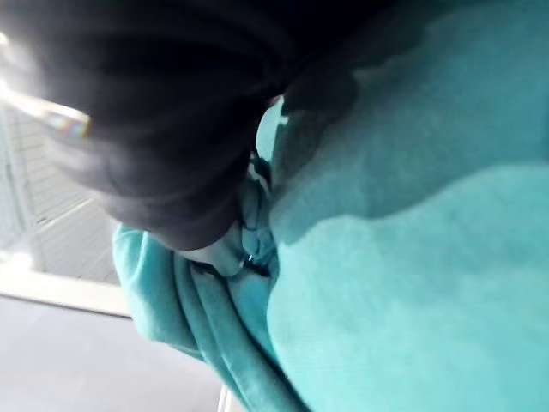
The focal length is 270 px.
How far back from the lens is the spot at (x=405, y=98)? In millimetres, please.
Approx. 68 millimetres.
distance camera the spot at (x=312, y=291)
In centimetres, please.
Approx. 9.0 centimetres.
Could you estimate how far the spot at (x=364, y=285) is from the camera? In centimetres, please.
Approx. 7.6 centimetres.
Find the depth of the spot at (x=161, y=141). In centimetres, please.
Approx. 7.1 centimetres.
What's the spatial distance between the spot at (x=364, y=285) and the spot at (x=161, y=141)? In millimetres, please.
Approx. 68 millimetres.
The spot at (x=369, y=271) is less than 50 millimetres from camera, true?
No.
